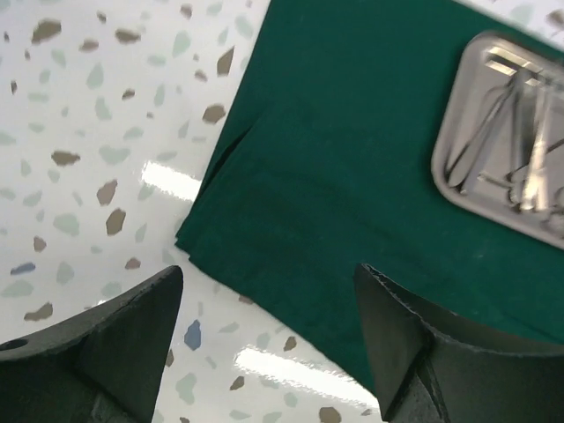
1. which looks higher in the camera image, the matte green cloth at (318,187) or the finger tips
the matte green cloth at (318,187)
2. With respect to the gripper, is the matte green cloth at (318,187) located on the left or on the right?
right
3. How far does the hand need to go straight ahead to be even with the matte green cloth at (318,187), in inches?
4.7
